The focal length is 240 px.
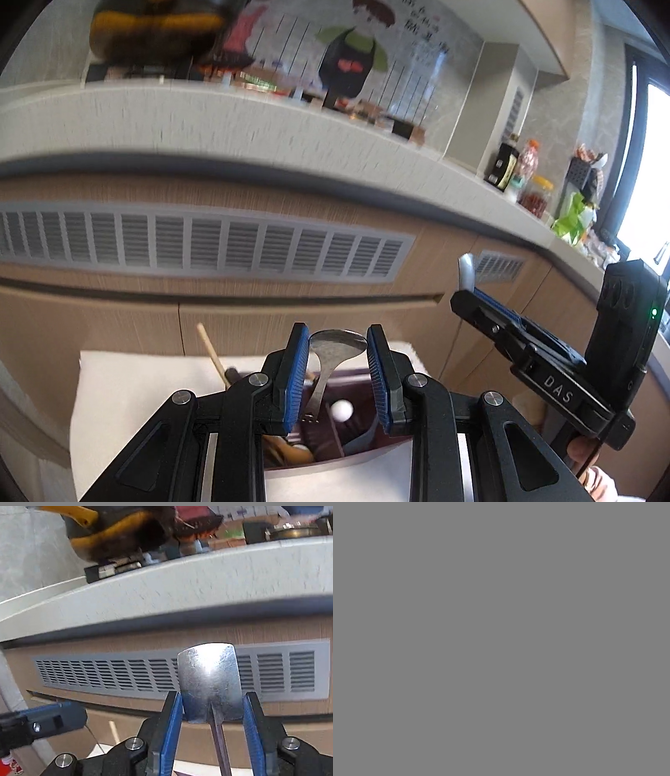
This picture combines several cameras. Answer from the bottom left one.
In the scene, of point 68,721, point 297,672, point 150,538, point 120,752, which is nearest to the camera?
point 120,752

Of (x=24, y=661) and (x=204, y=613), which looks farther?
(x=24, y=661)

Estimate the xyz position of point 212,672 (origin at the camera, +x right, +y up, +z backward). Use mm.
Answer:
(23, -16, -120)

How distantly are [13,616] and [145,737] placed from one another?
495 millimetres

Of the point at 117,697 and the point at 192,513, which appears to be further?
the point at 192,513

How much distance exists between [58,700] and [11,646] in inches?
8.48

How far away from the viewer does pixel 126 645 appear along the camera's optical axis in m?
0.35

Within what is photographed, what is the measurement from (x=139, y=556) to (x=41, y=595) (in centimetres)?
41.1

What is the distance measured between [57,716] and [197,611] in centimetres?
19.1

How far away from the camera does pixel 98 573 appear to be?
61.4cm

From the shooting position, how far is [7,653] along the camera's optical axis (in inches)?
23.66

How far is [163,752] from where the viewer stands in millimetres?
79

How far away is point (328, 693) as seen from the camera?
0.762 feet

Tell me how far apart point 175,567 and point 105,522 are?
334mm

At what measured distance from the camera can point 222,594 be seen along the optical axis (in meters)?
0.23

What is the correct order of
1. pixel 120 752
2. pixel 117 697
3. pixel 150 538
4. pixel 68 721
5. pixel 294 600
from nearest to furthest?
1. pixel 120 752
2. pixel 68 721
3. pixel 294 600
4. pixel 117 697
5. pixel 150 538

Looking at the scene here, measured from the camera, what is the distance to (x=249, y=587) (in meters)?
0.21

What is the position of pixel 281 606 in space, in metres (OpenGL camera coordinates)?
(0.120, 0.036, -0.227)

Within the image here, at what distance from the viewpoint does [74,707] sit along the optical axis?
0.16 m

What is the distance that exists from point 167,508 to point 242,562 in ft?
1.41

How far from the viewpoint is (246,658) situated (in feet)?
0.88

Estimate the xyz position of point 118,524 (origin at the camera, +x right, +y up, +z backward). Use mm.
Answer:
(-116, 258, -483)

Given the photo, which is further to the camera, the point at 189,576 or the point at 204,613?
the point at 204,613
